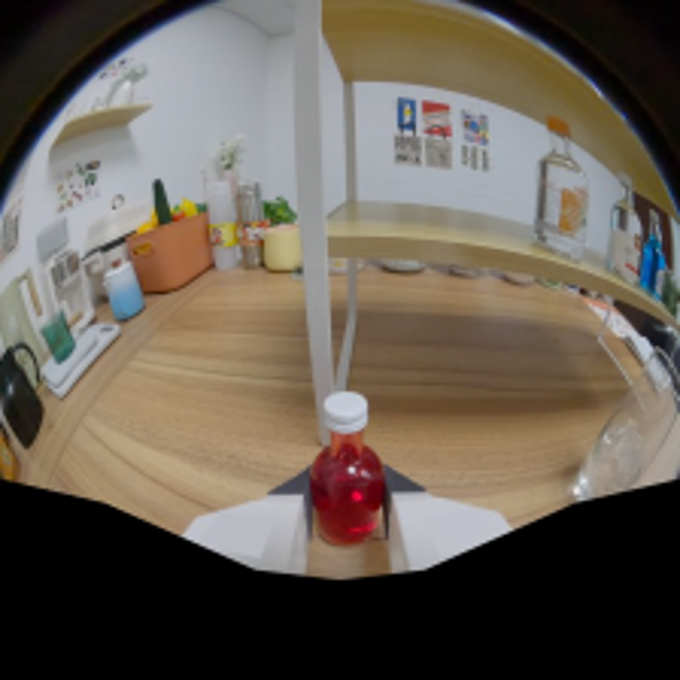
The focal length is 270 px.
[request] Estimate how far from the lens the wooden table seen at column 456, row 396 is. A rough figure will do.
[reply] approximately 24 cm
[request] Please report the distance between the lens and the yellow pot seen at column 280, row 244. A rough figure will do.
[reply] approximately 50 cm
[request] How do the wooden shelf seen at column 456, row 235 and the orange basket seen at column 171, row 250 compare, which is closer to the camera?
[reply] the wooden shelf
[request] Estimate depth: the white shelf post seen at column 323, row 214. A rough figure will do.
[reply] approximately 10 cm
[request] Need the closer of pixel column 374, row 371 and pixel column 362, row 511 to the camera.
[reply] pixel column 362, row 511
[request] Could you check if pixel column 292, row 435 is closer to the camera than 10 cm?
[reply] nope
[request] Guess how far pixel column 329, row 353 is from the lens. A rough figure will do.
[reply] approximately 14 cm
